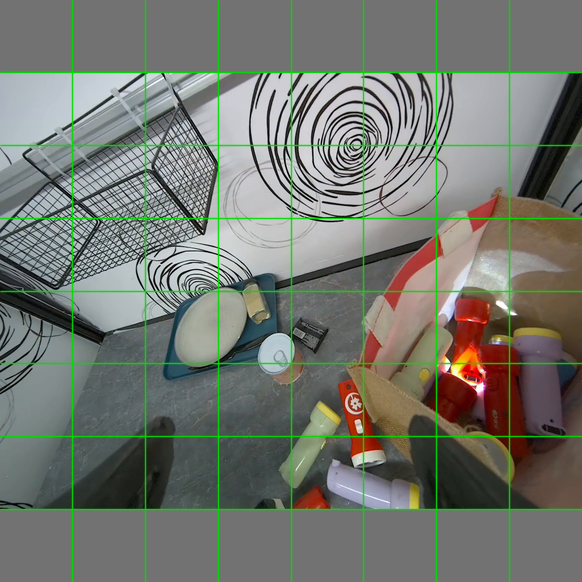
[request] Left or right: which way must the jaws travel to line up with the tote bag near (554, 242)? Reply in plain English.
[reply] That's right.
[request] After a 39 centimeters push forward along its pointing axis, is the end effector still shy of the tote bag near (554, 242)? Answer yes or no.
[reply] no
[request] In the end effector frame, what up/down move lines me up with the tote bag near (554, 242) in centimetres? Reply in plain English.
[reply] Estimate: 1.8 centimeters up.
